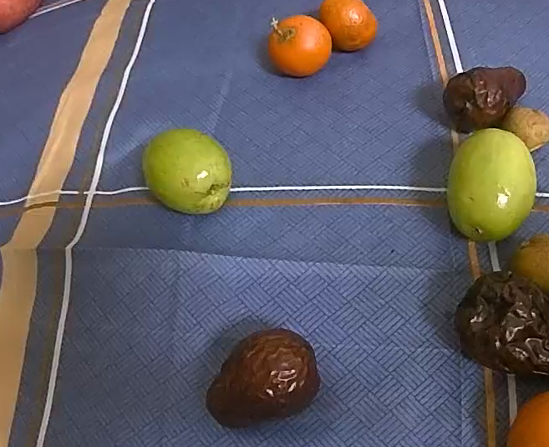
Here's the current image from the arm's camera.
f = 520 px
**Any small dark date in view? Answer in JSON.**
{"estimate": true}

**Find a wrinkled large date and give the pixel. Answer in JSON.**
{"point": [524, 326]}

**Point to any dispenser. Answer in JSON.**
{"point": null}

